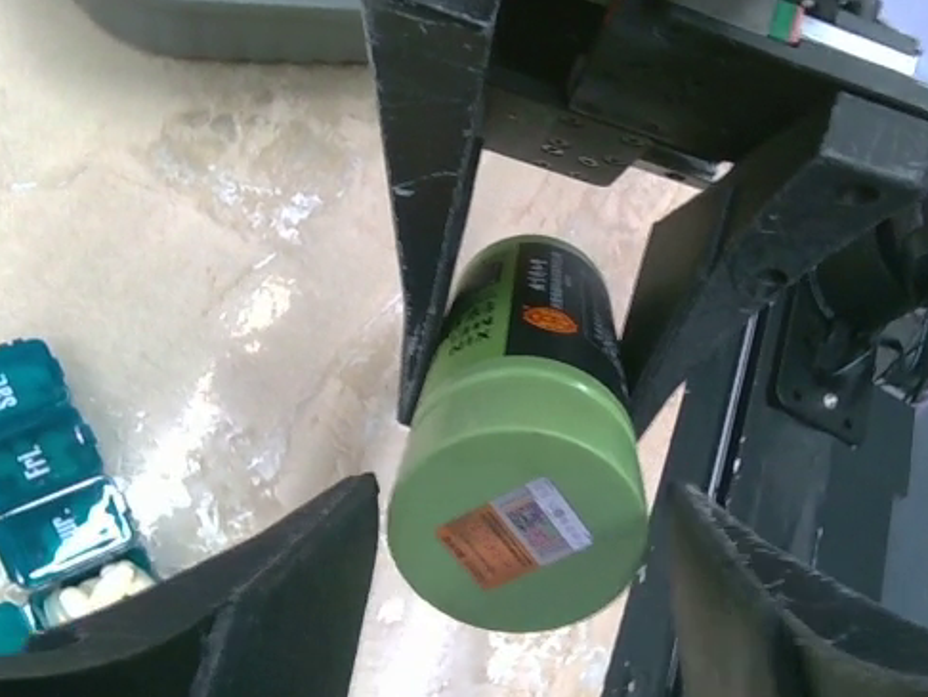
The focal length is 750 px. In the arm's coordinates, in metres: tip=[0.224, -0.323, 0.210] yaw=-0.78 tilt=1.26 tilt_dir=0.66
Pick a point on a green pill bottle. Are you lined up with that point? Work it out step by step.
Green pill bottle: at (516, 514)
Where the gripper would land if it went straight down: (519, 499)
Offset right in the picture: about -0.004 m
Offset up in the picture: about -0.005 m
Picture right, in the arm's axes = (cos(yaw), sin(yaw)) = (cos(-0.78), sin(-0.78)) = (0.711, -0.703)
Picture up, in the arm's axes = (-sin(yaw), cos(yaw)) = (0.703, 0.711)
Move = offset right * picture right + offset up * picture up = -0.004 * (0.711, -0.703) + (-0.005) * (0.703, 0.711) = (-0.006, -0.001) m
New position = tip + move = (0.224, -0.323) + (-0.006, -0.001) = (0.218, -0.324) m
Length of the move = sqrt((-0.006)^2 + (-0.001)^2) = 0.006 m
Lined up (within 0.02 m)? 0.006 < 0.02, so yes
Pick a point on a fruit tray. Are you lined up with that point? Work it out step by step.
Fruit tray: at (176, 18)
Where the gripper would land if it went straight down: (519, 499)
Offset right in the picture: about -0.110 m
Offset up in the picture: about 0.228 m
Picture right, in the arm's axes = (cos(yaw), sin(yaw)) = (cos(-0.78), sin(-0.78)) = (0.711, -0.703)
Picture up, in the arm's axes = (-sin(yaw), cos(yaw)) = (0.703, 0.711)
Move = offset right * picture right + offset up * picture up = -0.110 * (0.711, -0.703) + 0.228 * (0.703, 0.711) = (0.082, 0.239) m
New position = tip + move = (0.224, -0.323) + (0.082, 0.239) = (0.306, -0.084) m
Length of the move = sqrt(0.082^2 + 0.239^2) = 0.253 m
Lined up (within 0.02 m)? 0.253 >= 0.02, so no
